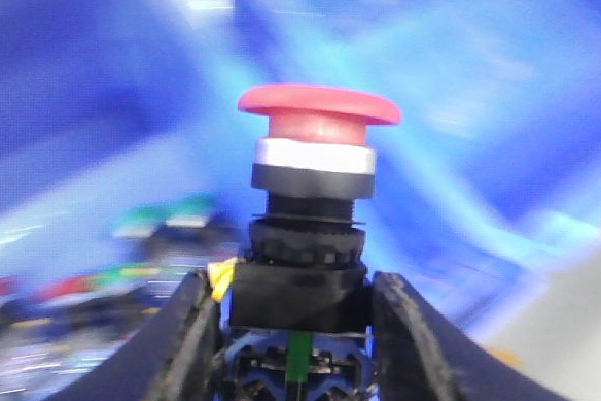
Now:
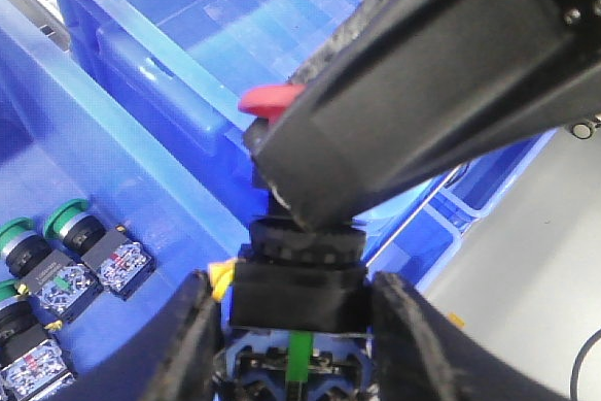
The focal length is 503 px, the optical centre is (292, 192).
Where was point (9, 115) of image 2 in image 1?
[139, 103]
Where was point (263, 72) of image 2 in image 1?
[379, 87]
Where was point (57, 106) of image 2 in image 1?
[207, 105]
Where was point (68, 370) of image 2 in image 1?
hidden
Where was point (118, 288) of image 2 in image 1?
hidden
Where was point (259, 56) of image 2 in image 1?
[376, 70]
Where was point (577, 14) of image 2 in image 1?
out of view
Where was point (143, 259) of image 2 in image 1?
hidden
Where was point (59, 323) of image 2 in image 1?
hidden
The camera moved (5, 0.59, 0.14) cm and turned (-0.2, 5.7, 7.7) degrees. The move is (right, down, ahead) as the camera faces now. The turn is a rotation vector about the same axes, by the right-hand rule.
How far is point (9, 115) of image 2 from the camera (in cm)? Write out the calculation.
Same point in image 1: (139, 103)
Lens distortion: small
Without the rotation = (139, 103) rotated by (0.2, -5.7, -7.7) degrees = (71, 123)
Shift in x = 71 - 9 = 62 px
Pixels from centre = 71 - 292 = -221 px
Depth = (focal length * move right - pixels from centre * move ahead) / shift = (503 * 5 - (-221) * 0.14) / 62 = (2515 - (-30.94)) / 62 = 2545.94 / 62 = 41.1 cm
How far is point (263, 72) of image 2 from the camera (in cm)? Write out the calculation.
Same point in image 1: (379, 87)
Lens distortion: small
Without the rotation = (379, 87) rotated by (0.2, -5.7, -7.7) degrees = (314, 79)
Shift in x = 314 - 263 = 51 px
Pixels from centre = 314 - 292 = 22 px
Depth = (focal length * move right - pixels from centre * move ahead) / shift = (503 * 5 - 22 * 0.14) / 51 = (2515 - 3.08) / 51 = 2511.92 / 51 = 49.3 cm
